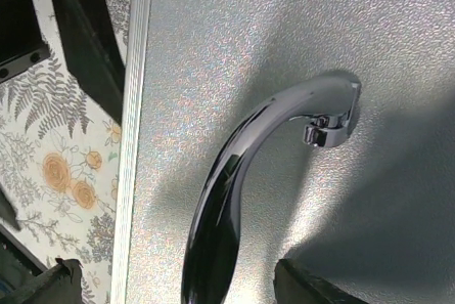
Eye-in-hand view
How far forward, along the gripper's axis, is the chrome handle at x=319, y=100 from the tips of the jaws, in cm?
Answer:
1.6 cm
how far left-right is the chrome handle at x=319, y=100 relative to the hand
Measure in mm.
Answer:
38 mm right
